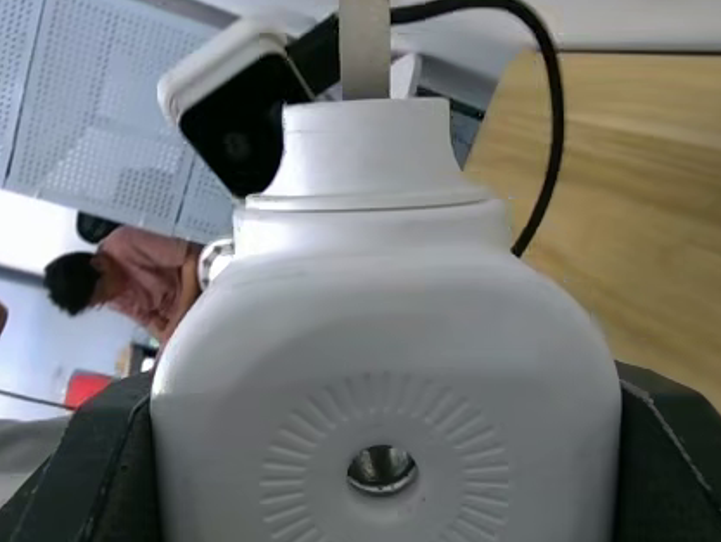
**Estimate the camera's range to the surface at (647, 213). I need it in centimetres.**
45.4 centimetres.

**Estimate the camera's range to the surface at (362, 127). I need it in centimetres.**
8.4 centimetres.

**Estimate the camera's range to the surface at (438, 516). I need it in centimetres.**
8.2 centimetres.

